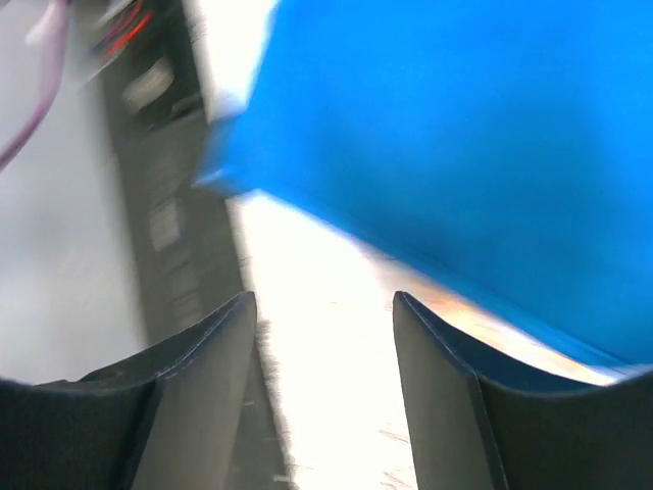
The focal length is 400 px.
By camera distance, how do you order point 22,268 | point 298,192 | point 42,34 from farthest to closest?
point 22,268, point 42,34, point 298,192

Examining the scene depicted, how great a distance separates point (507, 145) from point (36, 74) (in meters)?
0.38

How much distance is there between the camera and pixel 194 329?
0.10 meters

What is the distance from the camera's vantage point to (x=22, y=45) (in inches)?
13.24

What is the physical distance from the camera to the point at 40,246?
0.37 m

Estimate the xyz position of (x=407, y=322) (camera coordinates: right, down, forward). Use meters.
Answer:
(0.025, 0.022, 0.122)

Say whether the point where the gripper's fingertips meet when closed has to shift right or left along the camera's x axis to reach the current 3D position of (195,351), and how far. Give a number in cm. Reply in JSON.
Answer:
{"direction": "left", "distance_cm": 2.8}

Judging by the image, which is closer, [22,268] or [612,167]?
[612,167]

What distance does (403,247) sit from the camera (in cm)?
18.5

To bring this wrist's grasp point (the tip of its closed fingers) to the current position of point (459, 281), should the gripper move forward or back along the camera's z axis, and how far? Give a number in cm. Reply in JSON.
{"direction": "forward", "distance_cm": 2.4}

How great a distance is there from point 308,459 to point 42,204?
0.32 m

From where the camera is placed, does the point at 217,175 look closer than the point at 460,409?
No

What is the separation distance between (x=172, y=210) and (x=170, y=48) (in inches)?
3.95

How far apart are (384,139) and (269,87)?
0.07m

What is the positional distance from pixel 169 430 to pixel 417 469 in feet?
0.24

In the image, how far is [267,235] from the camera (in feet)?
0.74

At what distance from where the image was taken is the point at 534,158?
0.500ft

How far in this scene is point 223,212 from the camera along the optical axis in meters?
0.24

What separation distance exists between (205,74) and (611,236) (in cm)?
21.9

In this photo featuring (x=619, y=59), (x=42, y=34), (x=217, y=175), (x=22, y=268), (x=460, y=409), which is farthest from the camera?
(x=22, y=268)

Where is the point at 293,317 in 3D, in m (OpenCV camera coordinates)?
(-0.019, 0.038, 0.225)

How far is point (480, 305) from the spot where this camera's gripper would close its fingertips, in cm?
7.0

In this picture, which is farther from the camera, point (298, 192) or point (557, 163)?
point (298, 192)

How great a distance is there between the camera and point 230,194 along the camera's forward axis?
9.33 inches

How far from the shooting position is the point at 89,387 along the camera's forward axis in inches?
2.33

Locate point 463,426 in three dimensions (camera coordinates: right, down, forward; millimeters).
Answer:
(25, 32, 72)

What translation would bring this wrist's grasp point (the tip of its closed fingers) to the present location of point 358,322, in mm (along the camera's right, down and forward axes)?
(17, 18, 54)
